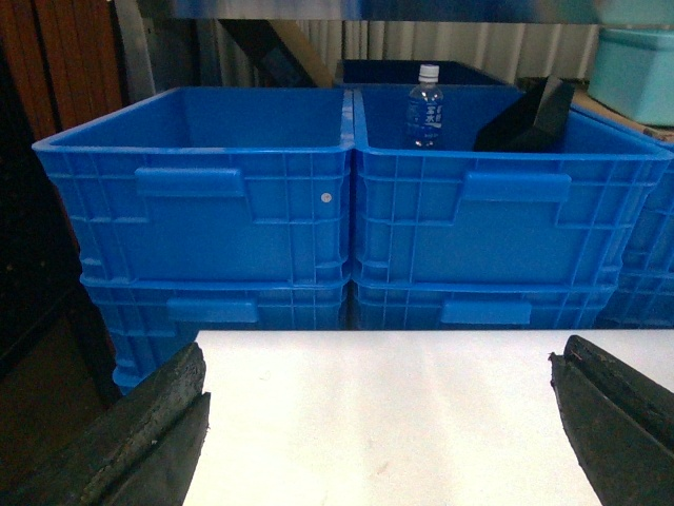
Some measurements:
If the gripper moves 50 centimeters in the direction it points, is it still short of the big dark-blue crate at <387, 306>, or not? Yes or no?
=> no
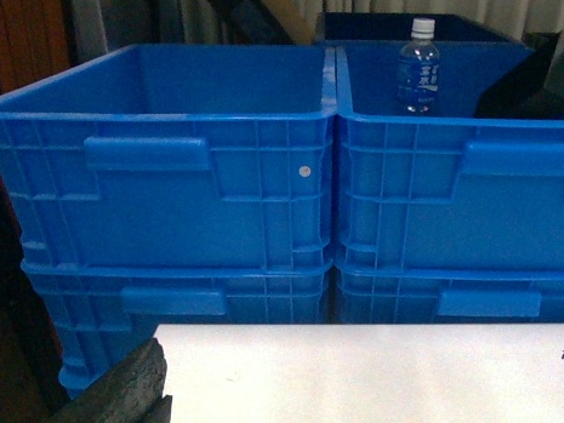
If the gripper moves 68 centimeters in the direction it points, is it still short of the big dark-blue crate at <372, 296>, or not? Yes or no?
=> no
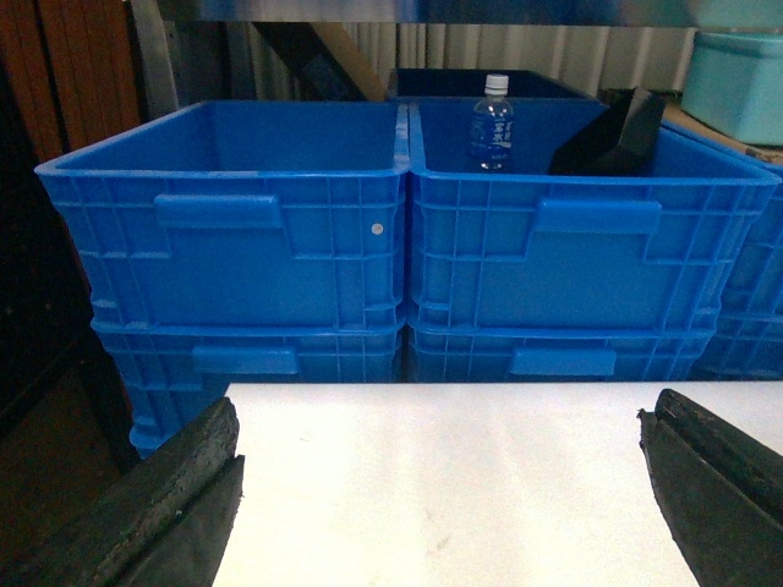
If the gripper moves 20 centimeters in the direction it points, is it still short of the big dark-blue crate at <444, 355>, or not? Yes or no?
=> yes
